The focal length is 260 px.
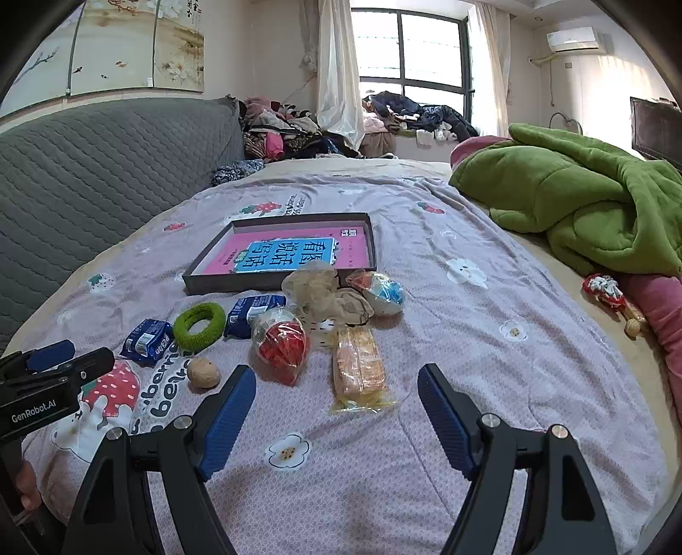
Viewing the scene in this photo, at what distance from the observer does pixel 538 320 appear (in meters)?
0.27

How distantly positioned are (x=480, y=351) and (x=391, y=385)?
10.4cm

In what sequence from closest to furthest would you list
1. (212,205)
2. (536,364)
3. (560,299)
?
(536,364)
(560,299)
(212,205)

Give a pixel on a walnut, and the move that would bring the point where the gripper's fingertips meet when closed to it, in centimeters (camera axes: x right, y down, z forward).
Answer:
[203, 372], offset (-12.3, 3.1, 7.9)

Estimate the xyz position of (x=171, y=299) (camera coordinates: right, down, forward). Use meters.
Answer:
(-0.266, 0.001, 0.357)

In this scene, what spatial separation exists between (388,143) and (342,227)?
2447 millimetres

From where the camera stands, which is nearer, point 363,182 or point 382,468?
point 382,468

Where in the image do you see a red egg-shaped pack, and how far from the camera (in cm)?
(279,344), 21.5 cm

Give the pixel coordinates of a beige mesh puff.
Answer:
(320, 290)

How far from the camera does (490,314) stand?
29.1cm

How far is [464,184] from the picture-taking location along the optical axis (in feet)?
2.36

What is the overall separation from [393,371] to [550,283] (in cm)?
33.6

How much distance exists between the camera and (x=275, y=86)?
2033 millimetres

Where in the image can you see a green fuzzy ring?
(199,325)

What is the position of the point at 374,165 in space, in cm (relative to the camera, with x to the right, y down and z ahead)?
(19.9, -73.5, 130.1)

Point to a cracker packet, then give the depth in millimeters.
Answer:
(358, 367), 215 millimeters

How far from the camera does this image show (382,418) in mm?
197

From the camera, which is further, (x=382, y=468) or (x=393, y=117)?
(x=393, y=117)

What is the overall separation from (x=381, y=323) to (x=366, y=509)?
0.20 m

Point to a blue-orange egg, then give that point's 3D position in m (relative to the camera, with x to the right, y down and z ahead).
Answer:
(380,290), at (0.046, -0.009, 0.290)

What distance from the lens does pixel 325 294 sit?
0.26 meters

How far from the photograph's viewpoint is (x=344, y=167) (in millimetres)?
1249

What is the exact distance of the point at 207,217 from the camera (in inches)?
25.87
